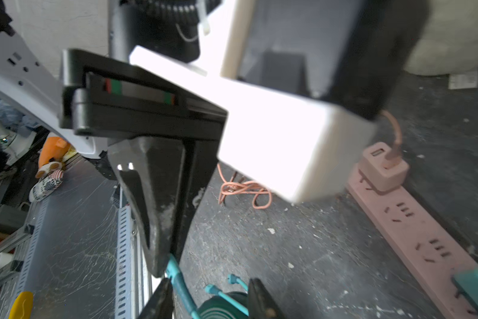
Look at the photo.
what's the side-to-side gap from the fingers to the pink power strip @ (x=422, y=237)
Report lengths in centimeters. Round it.
22 cm to the right
In this image, how far are the gripper's fingertips from the pink adapter @ (x=383, y=171), in centimeters? Round it.
23 cm
How far ahead, along the approach direction, is the pink power strip @ (x=422, y=237) from the gripper fingers, in centimeters? Round it.
10 cm
